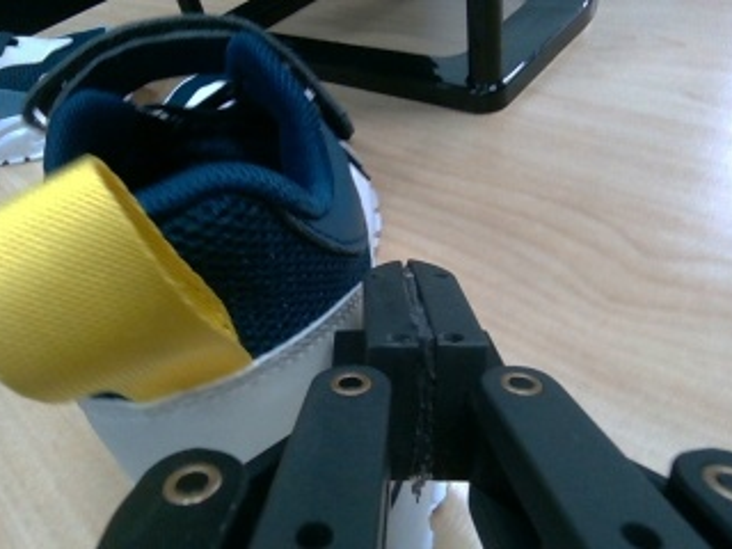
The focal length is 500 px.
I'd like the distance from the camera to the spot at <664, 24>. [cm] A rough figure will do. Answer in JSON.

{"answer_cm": 28}

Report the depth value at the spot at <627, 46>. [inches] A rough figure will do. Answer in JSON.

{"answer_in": 11}

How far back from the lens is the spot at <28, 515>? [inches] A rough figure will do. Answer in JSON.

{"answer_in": 6}

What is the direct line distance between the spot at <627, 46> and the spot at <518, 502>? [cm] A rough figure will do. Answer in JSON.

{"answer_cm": 29}

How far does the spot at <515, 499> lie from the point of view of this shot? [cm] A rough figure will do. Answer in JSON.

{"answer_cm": 6}

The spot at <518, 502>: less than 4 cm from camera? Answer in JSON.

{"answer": false}

